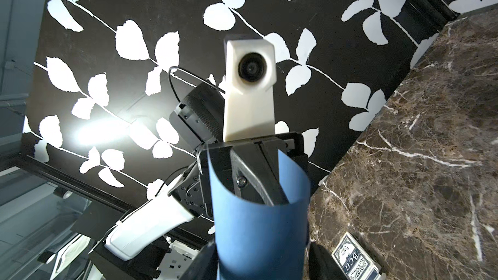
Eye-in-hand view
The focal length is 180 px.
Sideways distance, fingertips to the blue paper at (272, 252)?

Centering the tool tip on the blue paper calls for a sideways translation of 0.5 cm to the right.

